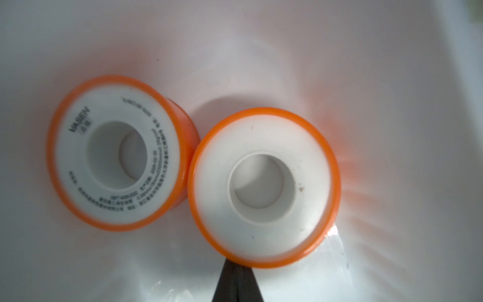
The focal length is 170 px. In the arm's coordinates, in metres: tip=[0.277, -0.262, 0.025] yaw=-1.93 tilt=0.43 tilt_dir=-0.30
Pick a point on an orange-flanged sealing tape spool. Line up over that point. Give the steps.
Orange-flanged sealing tape spool: pixel (113, 109)
Spot straight below the gripper: (236, 246)
Gap right in the image ≈ -0.057 m
Gap up in the image ≈ 0.074 m
Image right, in the arm's axes = (cos(yaw), sin(yaw)) = (cos(-1.93), sin(-1.93)) = (-0.352, -0.936)
Image up, in the arm's axes = (-sin(yaw), cos(yaw)) = (0.936, -0.352)
Move = gap right × image right + gap up × image up = -0.057 × (-0.352, -0.936) + 0.074 × (0.936, -0.352) = (0.089, 0.027) m
Goal = tip + move = (0.277, -0.262) + (0.089, 0.027) = (0.366, -0.235) m
Distance to move = √(0.089² + 0.027²) = 0.093 m
Lined up before the move (within 0.02 m)? 0.093 ≥ 0.02, so no
